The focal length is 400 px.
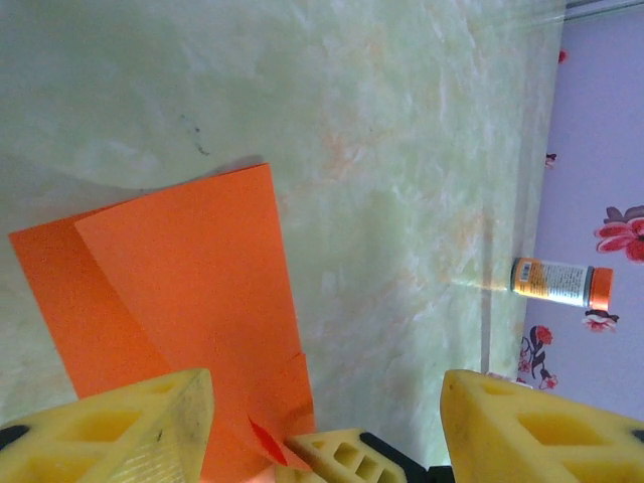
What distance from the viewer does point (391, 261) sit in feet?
0.91

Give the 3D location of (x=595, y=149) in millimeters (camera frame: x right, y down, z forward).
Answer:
(431, -145, 618)

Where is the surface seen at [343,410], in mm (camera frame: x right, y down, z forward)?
(14, 107, 251)

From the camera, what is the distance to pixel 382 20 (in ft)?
0.78

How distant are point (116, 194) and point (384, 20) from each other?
7.60 inches

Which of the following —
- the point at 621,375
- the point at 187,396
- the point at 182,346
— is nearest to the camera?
the point at 187,396

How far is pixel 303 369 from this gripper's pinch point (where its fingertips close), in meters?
0.13

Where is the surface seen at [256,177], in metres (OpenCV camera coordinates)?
(-0.029, -0.028, 0.176)

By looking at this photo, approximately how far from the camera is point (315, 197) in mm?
208

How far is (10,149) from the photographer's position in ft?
0.35

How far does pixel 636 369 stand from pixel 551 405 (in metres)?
0.66

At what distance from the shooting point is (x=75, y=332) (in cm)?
12.6

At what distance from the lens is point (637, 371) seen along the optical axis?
56.5cm

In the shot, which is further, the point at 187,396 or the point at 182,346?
the point at 182,346

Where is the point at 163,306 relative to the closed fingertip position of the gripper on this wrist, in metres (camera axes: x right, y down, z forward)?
(-0.060, -0.005, 0.052)

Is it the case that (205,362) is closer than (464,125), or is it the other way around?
(205,362)

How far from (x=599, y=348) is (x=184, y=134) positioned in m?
0.68

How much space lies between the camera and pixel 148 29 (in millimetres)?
133

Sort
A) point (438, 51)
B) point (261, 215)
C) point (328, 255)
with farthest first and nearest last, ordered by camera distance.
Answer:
point (438, 51) > point (328, 255) > point (261, 215)

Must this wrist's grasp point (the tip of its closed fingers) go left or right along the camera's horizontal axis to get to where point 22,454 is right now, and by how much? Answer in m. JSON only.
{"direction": "left", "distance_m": 0.046}

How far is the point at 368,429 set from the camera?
0.28 meters

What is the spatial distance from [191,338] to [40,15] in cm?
11.6

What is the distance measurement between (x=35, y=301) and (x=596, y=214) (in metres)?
0.71

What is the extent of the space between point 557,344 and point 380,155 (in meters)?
0.56

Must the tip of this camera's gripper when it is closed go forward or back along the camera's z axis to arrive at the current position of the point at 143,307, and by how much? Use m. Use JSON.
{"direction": "forward", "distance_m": 0.047}

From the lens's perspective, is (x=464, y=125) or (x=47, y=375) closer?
(x=47, y=375)

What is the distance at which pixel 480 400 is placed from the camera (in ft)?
0.24
